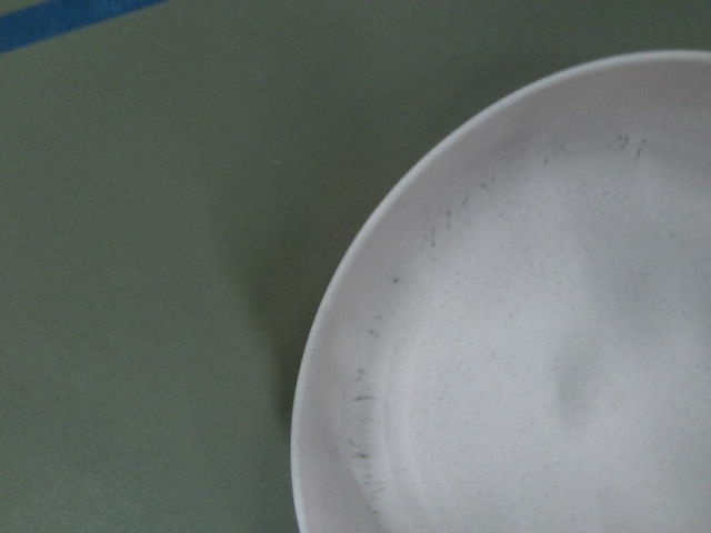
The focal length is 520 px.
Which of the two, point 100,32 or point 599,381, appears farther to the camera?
point 599,381

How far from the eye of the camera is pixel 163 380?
0.549ft

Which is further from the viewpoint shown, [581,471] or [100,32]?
[581,471]

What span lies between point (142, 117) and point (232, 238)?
4.5 cm

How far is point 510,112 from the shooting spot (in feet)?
0.46

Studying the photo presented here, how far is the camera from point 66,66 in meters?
0.15

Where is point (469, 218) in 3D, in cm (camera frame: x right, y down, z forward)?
(3.6, -1.6, 16.3)

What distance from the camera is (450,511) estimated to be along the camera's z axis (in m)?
0.17

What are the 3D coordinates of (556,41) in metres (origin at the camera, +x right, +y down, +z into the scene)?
(0.066, -0.075, 0.171)

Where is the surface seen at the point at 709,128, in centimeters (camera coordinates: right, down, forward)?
(11.1, -4.4, 16.1)

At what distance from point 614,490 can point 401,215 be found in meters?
0.12

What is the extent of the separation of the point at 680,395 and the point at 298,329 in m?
0.13

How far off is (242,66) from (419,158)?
2.45 inches

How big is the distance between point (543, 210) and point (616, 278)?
3.5 centimetres

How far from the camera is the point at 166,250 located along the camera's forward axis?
16.3cm

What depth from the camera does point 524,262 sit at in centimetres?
16.7

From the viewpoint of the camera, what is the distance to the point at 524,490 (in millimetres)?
173

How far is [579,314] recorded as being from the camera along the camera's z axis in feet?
0.56

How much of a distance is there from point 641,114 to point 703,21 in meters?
0.05

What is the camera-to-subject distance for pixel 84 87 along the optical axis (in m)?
0.15
